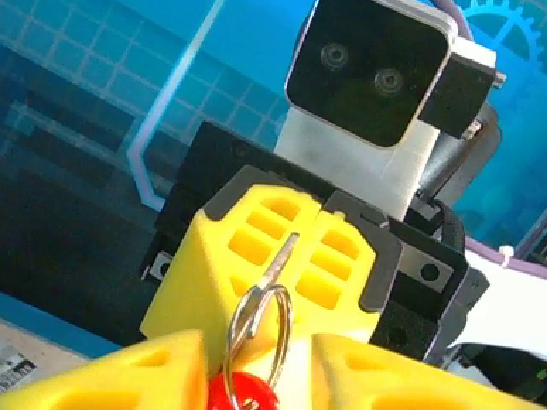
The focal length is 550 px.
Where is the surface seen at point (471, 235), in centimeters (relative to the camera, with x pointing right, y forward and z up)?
(26.6, 75.7, -4.0)

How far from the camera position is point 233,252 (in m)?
0.128

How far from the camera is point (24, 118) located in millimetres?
638

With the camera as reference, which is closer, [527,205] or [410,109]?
[410,109]

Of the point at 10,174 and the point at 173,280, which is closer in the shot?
the point at 173,280

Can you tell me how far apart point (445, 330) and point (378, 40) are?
18.7 centimetres

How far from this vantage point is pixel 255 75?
2.110 ft

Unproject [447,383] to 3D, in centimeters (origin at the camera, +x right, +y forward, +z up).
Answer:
(2.3, 7.4, -2.3)

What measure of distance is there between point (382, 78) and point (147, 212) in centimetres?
57.1

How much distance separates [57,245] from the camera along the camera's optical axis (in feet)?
2.322

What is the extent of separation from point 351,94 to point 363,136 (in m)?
0.015

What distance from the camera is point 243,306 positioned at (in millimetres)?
107

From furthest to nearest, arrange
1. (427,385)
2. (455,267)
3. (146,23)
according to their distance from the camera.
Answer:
(146,23) → (455,267) → (427,385)

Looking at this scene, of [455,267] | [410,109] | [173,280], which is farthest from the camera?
[455,267]

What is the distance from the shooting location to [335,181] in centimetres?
19.9

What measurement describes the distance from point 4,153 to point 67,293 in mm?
206

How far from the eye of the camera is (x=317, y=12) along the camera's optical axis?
0.532 feet

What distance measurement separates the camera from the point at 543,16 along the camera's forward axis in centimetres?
64.5

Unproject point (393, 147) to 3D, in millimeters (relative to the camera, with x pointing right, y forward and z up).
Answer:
(38, 176, 18)

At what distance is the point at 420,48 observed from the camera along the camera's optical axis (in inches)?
6.27

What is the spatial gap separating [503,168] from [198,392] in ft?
2.337

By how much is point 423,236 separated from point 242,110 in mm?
491

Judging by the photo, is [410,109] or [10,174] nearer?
[410,109]
